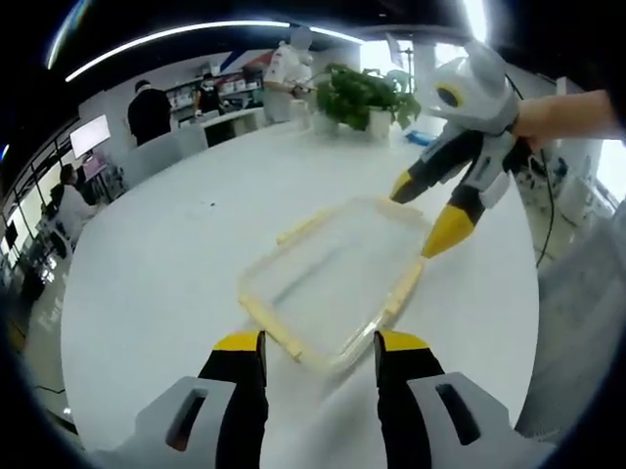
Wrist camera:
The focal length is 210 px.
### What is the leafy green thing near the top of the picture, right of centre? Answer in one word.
Plant

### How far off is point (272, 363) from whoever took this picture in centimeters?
~15.9 cm

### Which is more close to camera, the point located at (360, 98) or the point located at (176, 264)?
the point located at (176, 264)

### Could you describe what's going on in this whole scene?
Grippers with yellow-tipped fingers are positioned around a shallow, clear-looking container with pale yellow pieces along its edges, on a large white surface. Behind it is a bright indoor workspace with several people and some leafy greenery.

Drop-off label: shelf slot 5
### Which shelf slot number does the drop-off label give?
Slot 5

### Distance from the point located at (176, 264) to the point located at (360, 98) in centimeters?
~63.5 cm

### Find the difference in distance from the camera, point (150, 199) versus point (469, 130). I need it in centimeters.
~32.8 cm

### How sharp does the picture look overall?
Somewhat soft and blurry

